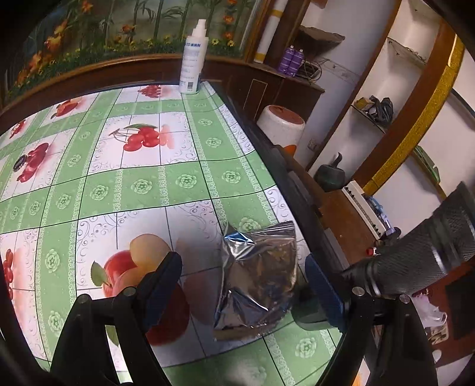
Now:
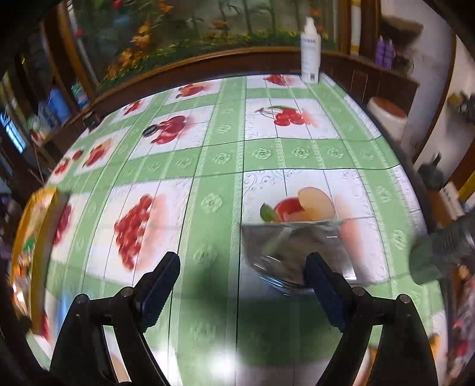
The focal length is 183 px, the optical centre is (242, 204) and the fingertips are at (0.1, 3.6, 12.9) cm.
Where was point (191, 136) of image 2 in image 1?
[45, 171]
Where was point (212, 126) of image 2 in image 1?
[65, 157]
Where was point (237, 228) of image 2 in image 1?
[73, 292]
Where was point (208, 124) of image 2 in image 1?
[63, 155]
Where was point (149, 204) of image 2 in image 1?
[11, 261]
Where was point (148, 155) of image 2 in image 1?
[12, 197]
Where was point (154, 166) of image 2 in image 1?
[14, 212]
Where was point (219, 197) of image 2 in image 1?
[58, 254]
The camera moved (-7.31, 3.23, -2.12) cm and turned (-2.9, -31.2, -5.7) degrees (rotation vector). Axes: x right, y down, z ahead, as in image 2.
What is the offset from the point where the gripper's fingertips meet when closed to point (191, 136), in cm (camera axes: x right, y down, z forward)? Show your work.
Same point in image 1: (45, 171)
Lens distortion: too large to triangulate
Depth: about 26.7 cm
Right of the camera: about -8.1 cm
Down from the camera: about -10.8 cm
From the fingertips = (right, down, depth) - fingertips = (-8.1, -10.8, 26.7) - (0.1, 3.6, 12.9) = (-8.2, -14.4, 13.8) cm
Would the fingertips close on that exact spot? no
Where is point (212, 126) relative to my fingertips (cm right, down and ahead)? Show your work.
Same point in image 1: (65, 157)
Lens distortion: too large to triangulate
Depth: about 27.4 cm
Right of the camera: about -4.9 cm
Down from the camera: about -12.6 cm
From the fingertips = (right, down, depth) - fingertips = (-4.9, -12.6, 27.4) - (0.1, 3.6, 12.9) = (-5.0, -16.2, 14.5) cm
Would the fingertips close on that exact spot? no
